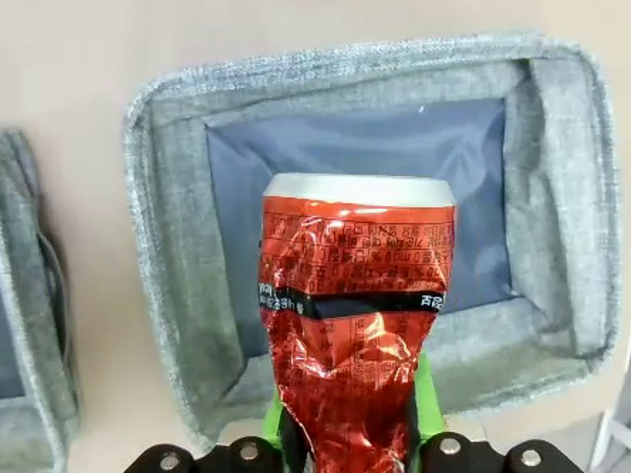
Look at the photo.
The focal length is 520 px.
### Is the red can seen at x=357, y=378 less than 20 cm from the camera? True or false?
True

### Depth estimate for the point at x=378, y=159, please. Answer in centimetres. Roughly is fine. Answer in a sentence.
The range from the camera to the point at x=378, y=159 is 34 cm.

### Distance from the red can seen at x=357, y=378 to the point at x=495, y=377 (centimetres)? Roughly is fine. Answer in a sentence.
The red can seen at x=357, y=378 lies at a distance from the point at x=495, y=377 of about 25 cm.

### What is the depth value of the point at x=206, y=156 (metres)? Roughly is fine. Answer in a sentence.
The range from the camera to the point at x=206, y=156 is 0.31 m.

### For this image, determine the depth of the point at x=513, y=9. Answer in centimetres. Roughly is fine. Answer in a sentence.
From where the picture was taken, the point at x=513, y=9 is about 34 cm away.

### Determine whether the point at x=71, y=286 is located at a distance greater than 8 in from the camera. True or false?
True

